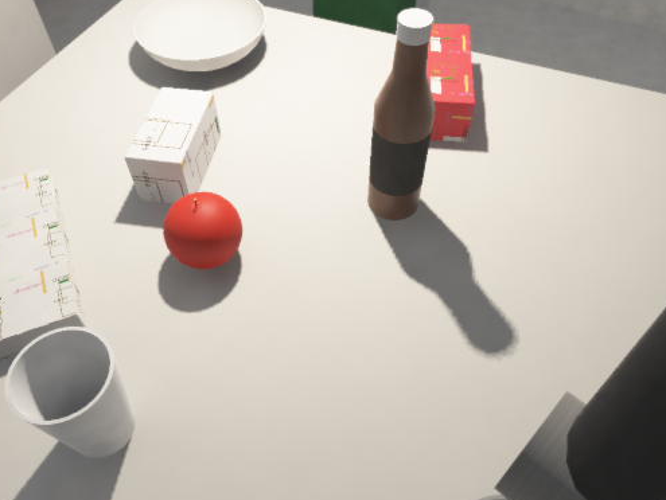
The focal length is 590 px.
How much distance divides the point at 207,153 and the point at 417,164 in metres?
0.265

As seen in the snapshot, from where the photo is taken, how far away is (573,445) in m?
0.274

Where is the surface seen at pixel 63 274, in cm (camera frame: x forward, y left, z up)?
(58.3, 27.3, -2.5)

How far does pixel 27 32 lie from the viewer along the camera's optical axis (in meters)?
1.187

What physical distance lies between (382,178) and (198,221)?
19.9 centimetres

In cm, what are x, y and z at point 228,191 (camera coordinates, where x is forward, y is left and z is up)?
(69.9, 12.6, 7.0)

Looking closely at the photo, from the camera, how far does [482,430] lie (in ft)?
1.709

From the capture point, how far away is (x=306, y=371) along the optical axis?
55.4cm

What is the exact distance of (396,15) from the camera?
1.920 metres

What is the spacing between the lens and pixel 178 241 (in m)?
0.577

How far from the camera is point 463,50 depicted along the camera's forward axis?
0.770m

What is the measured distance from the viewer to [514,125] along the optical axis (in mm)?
772

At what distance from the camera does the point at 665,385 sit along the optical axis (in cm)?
21.9

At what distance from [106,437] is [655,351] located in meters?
0.410

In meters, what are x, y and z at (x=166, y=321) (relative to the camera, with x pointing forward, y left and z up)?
(0.587, 0.169, -0.073)

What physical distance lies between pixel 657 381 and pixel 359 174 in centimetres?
52.2
